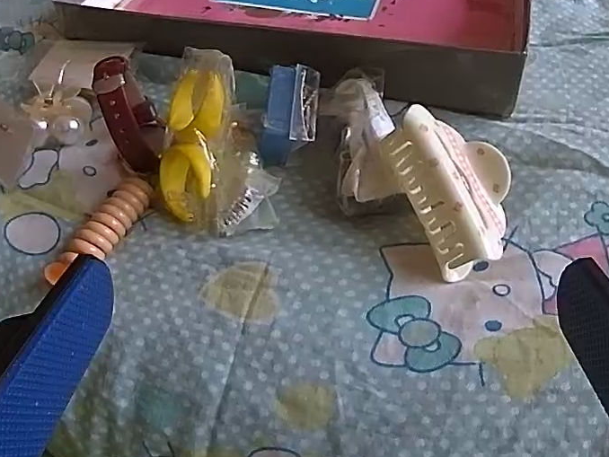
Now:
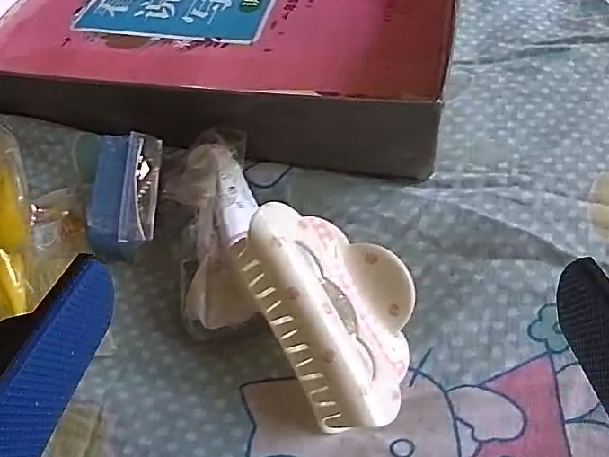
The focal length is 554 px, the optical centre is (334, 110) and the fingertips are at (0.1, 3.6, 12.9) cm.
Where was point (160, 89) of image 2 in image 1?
[323, 35]
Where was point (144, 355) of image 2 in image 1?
[300, 228]
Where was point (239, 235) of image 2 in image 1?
[385, 134]
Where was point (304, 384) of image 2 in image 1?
[431, 239]
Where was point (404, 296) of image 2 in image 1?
[503, 179]
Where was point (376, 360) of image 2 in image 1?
[486, 219]
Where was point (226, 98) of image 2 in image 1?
[366, 44]
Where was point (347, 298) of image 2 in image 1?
[466, 176]
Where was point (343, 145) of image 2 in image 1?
[449, 87]
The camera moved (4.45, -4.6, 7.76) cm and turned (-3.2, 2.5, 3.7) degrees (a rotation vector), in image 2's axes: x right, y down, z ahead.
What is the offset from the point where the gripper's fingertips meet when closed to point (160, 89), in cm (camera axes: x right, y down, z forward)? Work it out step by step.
Same point in image 1: (323, 35)
Lens distortion: small
Corrected for the turn = (323, 35) rotated by (3.2, -2.5, -3.7) degrees = (293, 5)
Parallax in x = 293 − 160 = 133 px
Pixels from centre = 293 − 334 = -41 px
Depth = (focal length × move right − pixels from centre × move ahead) / parallax = (554 × 4.45 − (-41) × 7.76) / 133 = (2465.3 − (-318.16)) / 133 = 2783.46 / 133 = 20.9 cm
Right of the camera ≈ -6.9 cm
Down from the camera ≈ -0.8 cm
Offset = (right, down, depth) − fingertips = (-6.9, -0.8, 20.9) − (0.1, 3.6, 12.9) = (-7.0, -4.4, 8.0) cm
Between the fingers? no
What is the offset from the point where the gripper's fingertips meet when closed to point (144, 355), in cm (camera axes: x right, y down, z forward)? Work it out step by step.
Same point in image 1: (300, 228)
Lens distortion: too large to triangulate
Depth by eye ≈ 17.4 cm
Right of the camera ≈ -6.8 cm
Down from the camera ≈ 8.7 cm
Offset = (right, down, depth) − fingertips = (-6.8, 8.7, 17.4) − (0.1, 3.6, 12.9) = (-6.9, 5.1, 4.5) cm
Between the fingers? no
